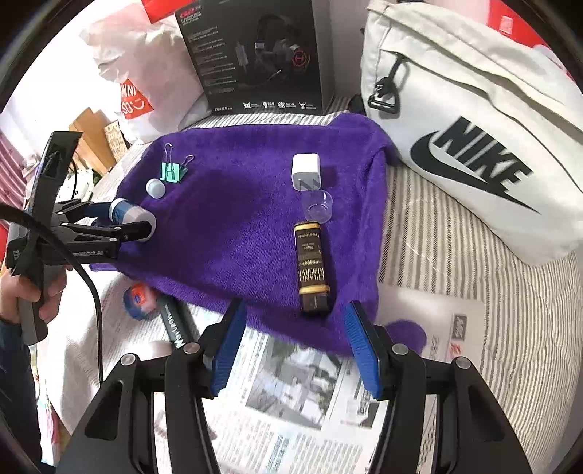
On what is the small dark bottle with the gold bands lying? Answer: On the purple cloth
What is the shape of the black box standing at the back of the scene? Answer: The black box is rectangular.
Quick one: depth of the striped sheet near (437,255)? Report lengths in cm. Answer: 17.6 cm
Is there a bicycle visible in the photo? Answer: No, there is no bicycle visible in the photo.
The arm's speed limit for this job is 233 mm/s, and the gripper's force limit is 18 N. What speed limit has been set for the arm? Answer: 233 mm/s
